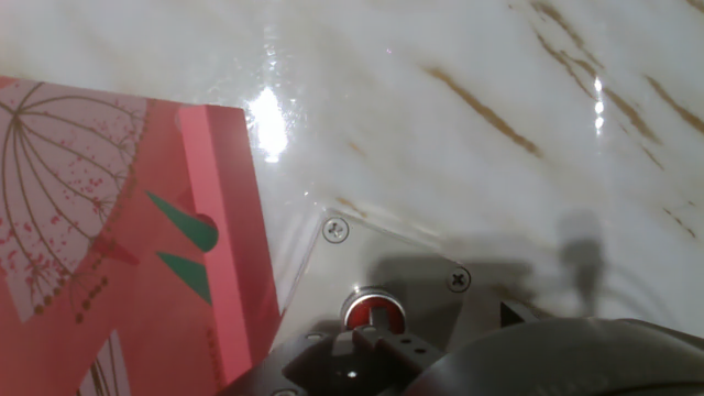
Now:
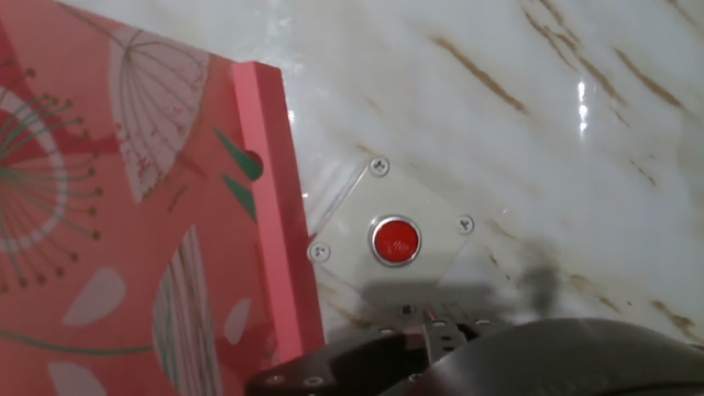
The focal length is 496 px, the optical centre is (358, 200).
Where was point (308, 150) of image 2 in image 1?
[278, 205]
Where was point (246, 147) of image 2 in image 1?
[197, 211]
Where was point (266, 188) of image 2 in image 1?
[222, 259]
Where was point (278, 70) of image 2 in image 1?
[241, 111]
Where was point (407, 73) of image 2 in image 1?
[396, 110]
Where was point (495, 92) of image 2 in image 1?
[502, 132]
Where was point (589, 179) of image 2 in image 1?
[615, 233]
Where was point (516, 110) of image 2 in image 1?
[527, 152]
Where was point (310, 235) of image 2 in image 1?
[281, 312]
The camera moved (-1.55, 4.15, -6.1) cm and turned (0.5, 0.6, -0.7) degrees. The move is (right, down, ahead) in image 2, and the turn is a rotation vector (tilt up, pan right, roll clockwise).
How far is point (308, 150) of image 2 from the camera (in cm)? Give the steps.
In image 1: (278, 205)
Lens distortion: small
Corrected for the turn = (278, 205) rotated by (-0.5, -0.6, 0.7) degrees = (273, 208)
Disparity in y = 208 − 150 = 58 px
Pixels from centre = 208 − 200 = 8 px
Depth = (focal length × move down − pixels from centre × move ahead) ÷ disparity = (496 × 4.15 − 8 × (-6.1)) ÷ 58 = (2058.4 − (-48.8)) ÷ 58 = 2107.2 ÷ 58 = 36.3 cm
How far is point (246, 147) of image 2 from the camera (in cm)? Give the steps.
In image 1: (197, 211)
Lens distortion: small
Corrected for the turn = (197, 211) rotated by (-0.5, -0.6, 0.7) degrees = (191, 213)
Disparity in y = 213 − 147 = 66 px
Pixels from centre = 213 − 200 = 13 px
Depth = (focal length × move down − pixels from centre × move ahead) ÷ disparity = (496 × 4.15 − 13 × (-6.1)) ÷ 66 = (2058.4 − (-79.3)) ÷ 66 = 2137.7 ÷ 66 = 32.4 cm
